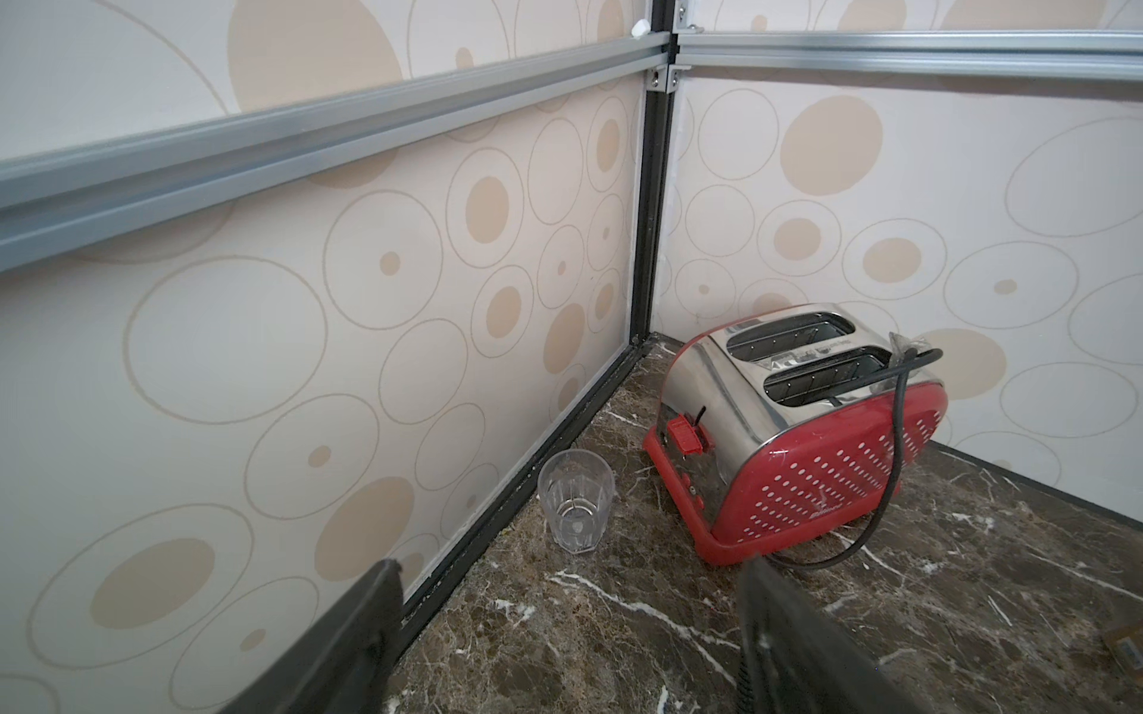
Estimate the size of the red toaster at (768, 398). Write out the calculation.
Real size ≈ 24.3 cm
Opposite edges: (742, 320), (815, 537)
Size in pixels = √((815 - 742)² + (537 - 320)²) = 229 px
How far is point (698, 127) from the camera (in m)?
0.559
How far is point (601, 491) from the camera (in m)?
0.453
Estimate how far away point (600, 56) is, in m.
0.399
